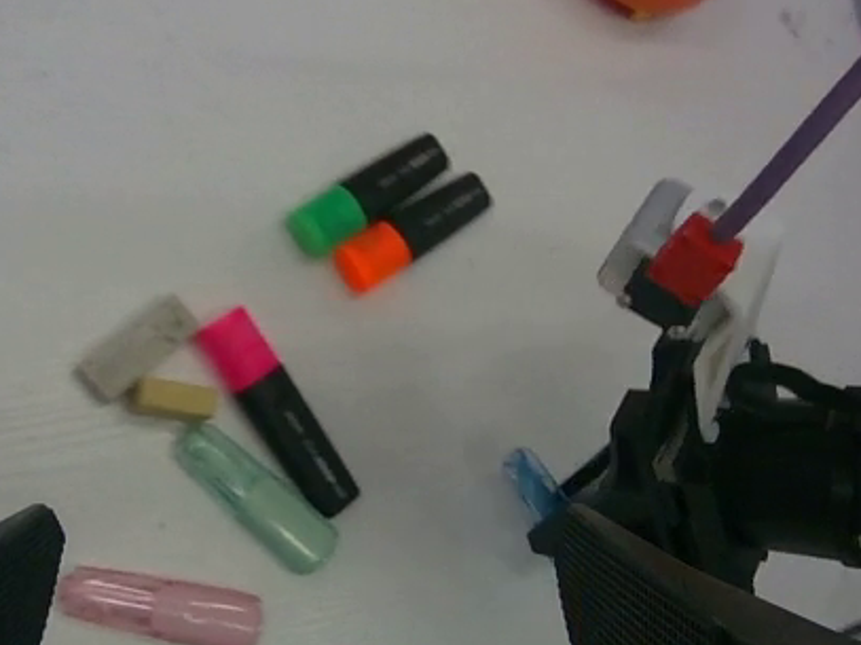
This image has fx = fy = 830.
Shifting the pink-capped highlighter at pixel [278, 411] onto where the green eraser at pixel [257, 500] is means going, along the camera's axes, 9 millimetres to the left, 39 millimetres down and 7 millimetres back.
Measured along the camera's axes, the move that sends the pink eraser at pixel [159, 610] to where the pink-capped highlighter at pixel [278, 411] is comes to 46 millimetres to the right, 82 millimetres up and 34 millimetres forward.
